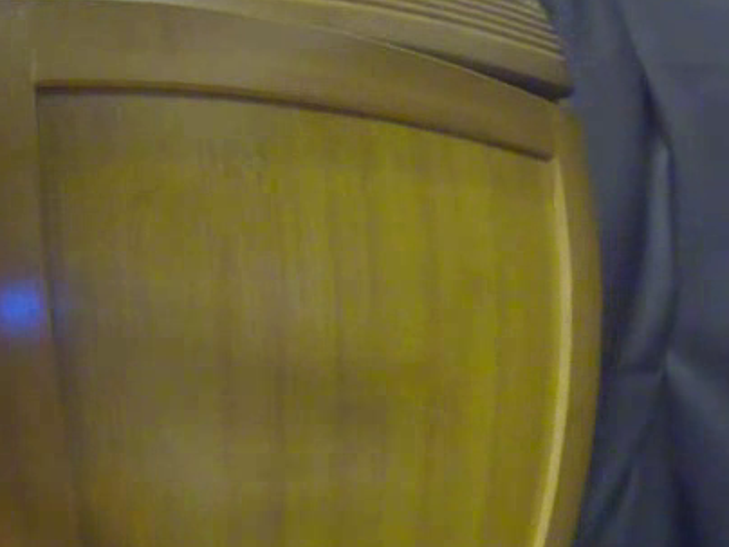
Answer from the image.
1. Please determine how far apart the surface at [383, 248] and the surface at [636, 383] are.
~90.5 cm.
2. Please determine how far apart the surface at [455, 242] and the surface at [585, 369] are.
~11.0 cm.
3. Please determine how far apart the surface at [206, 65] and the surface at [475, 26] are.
~14.1 cm.
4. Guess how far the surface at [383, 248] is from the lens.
~19.7 cm.
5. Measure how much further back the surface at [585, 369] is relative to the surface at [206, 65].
~11.3 cm.
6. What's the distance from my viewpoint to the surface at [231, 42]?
~16.3 cm.
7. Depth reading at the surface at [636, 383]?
~93.9 cm.
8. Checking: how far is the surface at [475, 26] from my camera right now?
~24.1 cm.
